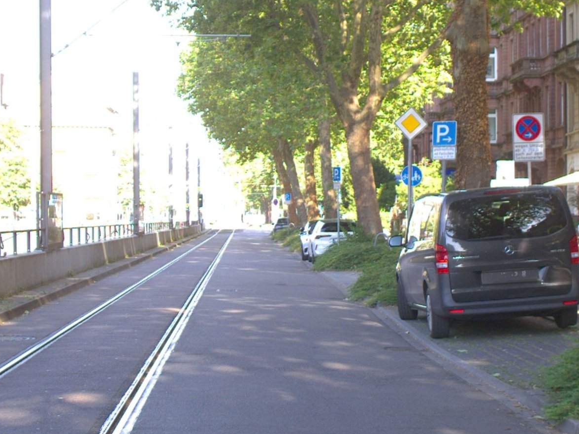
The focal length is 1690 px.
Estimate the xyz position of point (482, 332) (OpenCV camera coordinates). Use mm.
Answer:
(2469, 1475, 21647)

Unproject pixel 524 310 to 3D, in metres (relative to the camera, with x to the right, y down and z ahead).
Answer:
(2.89, 1.14, 20.89)

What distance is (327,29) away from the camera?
160 ft

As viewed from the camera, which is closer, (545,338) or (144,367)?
(144,367)

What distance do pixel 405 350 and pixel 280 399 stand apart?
6572mm

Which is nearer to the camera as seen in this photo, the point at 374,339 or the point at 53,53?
the point at 374,339

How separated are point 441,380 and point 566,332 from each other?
5.82 meters

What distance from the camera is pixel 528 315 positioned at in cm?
2085

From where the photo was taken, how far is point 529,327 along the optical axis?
2425 centimetres

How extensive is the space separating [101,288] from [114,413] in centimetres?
2241

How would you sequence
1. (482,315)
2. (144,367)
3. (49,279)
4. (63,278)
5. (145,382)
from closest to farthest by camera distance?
(145,382) < (144,367) < (482,315) < (49,279) < (63,278)

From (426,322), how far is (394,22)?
82.5 ft

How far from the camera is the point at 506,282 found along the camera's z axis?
2084 centimetres

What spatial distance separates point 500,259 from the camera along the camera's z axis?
20.9 m

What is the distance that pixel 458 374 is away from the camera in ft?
60.9

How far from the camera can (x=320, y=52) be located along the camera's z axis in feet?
182

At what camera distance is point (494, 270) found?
68.5ft

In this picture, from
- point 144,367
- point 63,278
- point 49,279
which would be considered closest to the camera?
point 144,367

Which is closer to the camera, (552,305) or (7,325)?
(552,305)

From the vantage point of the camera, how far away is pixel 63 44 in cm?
3522

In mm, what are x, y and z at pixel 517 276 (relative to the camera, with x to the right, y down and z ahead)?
(2798, 730, 20859)

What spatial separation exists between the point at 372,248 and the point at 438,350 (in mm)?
25706

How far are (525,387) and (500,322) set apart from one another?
4.27m
